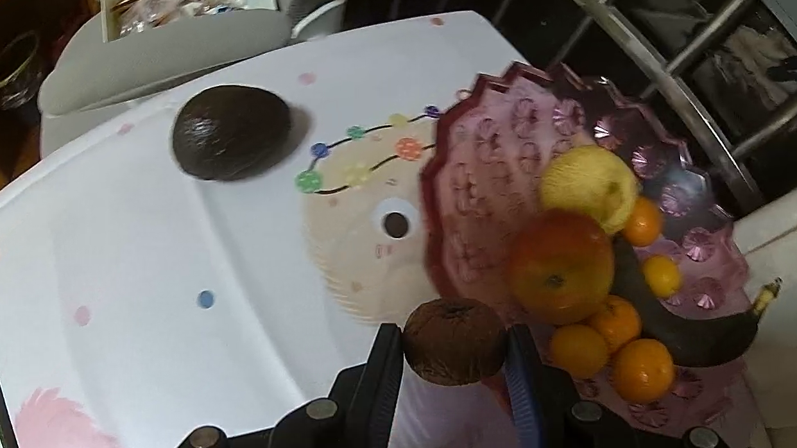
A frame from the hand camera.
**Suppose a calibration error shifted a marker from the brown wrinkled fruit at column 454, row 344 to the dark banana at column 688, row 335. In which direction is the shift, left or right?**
right

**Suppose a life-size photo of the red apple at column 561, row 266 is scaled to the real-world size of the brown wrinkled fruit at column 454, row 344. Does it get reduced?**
yes

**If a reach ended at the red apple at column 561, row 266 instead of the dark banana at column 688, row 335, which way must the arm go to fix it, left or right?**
right

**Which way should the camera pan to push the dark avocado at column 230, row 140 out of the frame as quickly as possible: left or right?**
right

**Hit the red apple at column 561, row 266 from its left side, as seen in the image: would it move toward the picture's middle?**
no

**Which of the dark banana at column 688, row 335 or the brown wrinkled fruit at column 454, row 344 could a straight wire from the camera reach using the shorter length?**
the brown wrinkled fruit

